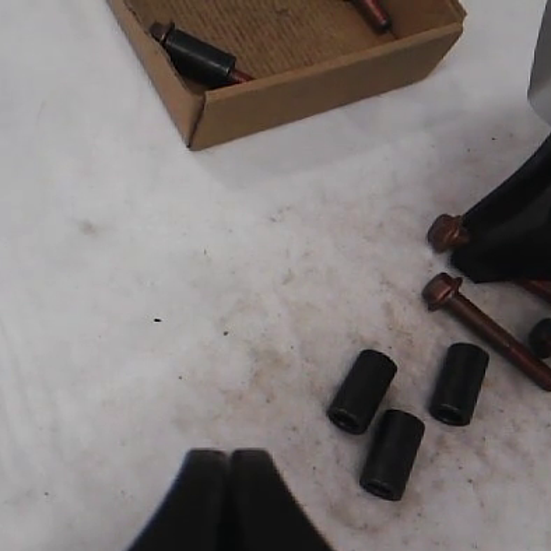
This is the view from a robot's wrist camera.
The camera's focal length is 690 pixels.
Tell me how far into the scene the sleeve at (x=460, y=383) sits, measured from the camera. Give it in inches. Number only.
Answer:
11.8
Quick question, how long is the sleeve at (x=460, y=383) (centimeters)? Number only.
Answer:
3.7
